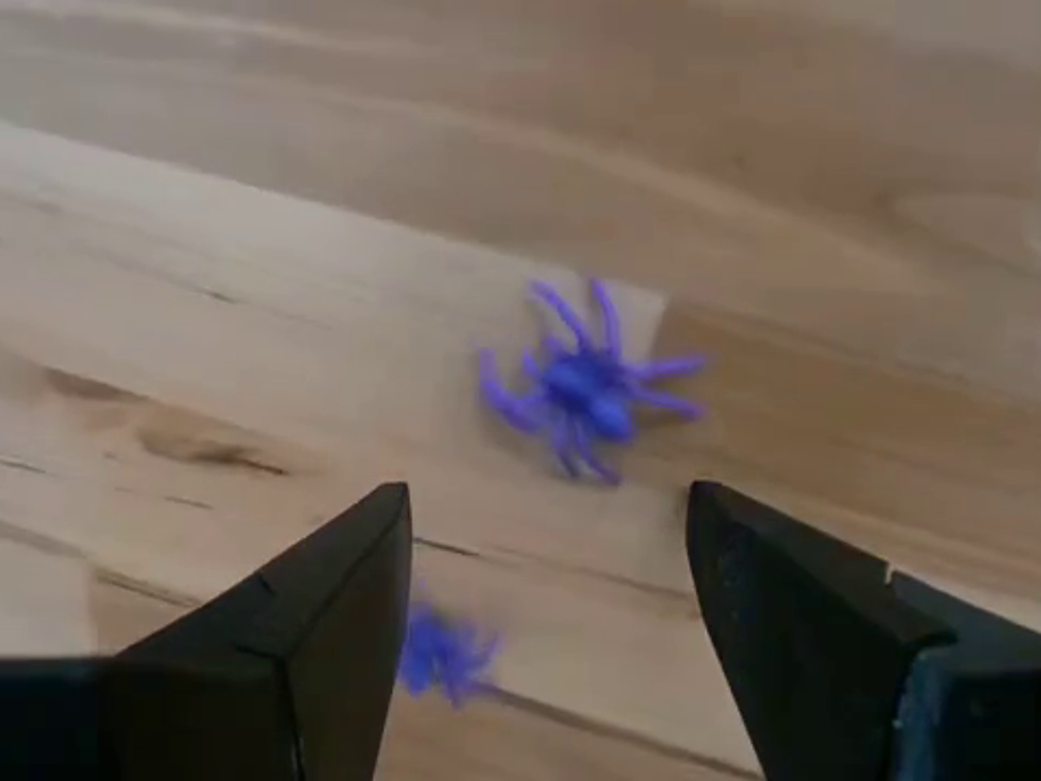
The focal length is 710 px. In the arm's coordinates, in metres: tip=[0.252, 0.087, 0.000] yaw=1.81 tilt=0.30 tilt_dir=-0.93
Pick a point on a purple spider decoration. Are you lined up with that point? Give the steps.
Purple spider decoration: pixel (573, 408)
Spot straight below the gripper: (571, 479)
Gap right in the image ≈ 0.000 m
Gap up in the image ≈ 0.012 m
Image right, in the arm's axes = (cos(yaw), sin(yaw)) = (cos(1.81), sin(1.81)) = (-0.237, 0.972)
Image up, in the arm's axes = (-sin(yaw), cos(yaw)) = (-0.972, -0.237)
Move = gap right * image right + gap up * image up = 0.000 * (-0.237, 0.972) + 0.012 * (-0.972, -0.237) = (-0.012, -0.003) m
New position = tip + move = (0.252, 0.087) + (-0.012, -0.003) = (0.240, 0.084) m
Length of the move = sqrt((-0.012)^2 + (-0.003)^2) = 0.012 m
Lined up (within 0.02 m)? 0.012 < 0.02, so yes
